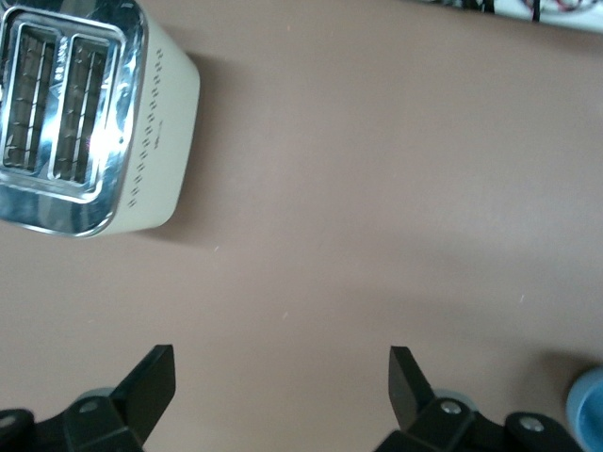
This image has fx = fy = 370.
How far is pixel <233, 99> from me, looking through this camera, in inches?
~20.2 inches
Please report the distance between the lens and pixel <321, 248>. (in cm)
~52.2 centimetres
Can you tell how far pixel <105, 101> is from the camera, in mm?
~349 millimetres
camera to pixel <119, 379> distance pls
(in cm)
~55.0 centimetres
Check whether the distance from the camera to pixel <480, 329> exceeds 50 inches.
No
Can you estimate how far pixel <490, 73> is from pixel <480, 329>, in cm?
~35.7 centimetres
